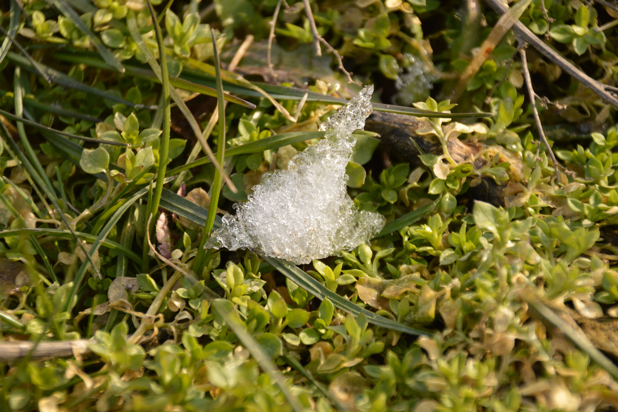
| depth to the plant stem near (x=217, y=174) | 5 in |
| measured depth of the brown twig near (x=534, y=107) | 6 in |
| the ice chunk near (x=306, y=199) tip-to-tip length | 2 in |
